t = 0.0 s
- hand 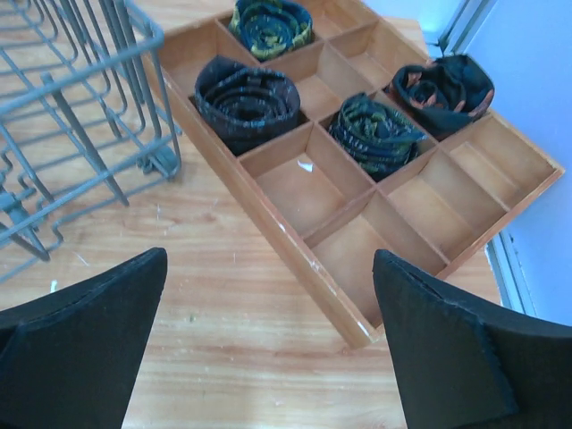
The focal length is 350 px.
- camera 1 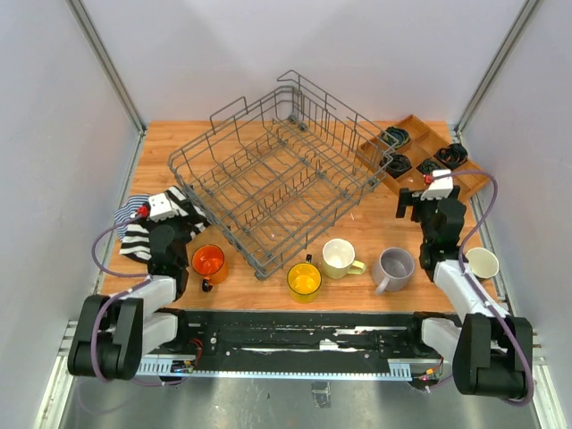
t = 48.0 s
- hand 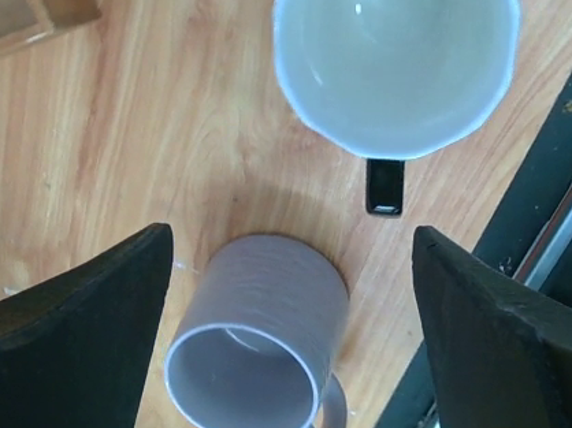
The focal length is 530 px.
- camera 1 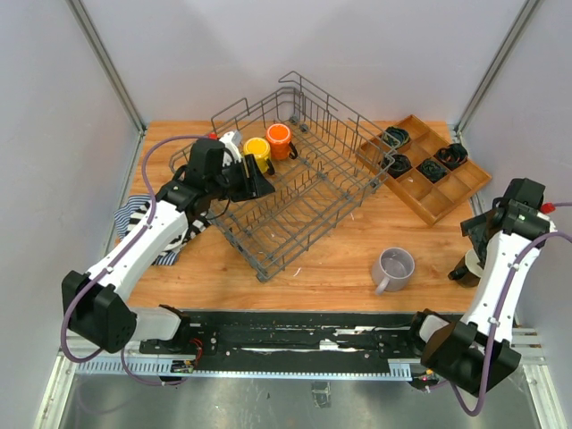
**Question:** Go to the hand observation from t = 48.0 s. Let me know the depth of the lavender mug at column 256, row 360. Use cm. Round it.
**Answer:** 37 centimetres

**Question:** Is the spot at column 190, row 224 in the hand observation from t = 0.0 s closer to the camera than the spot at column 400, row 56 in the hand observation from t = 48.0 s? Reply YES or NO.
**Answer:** NO

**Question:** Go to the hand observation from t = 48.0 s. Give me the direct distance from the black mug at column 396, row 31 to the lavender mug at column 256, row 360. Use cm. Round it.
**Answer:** 23 centimetres

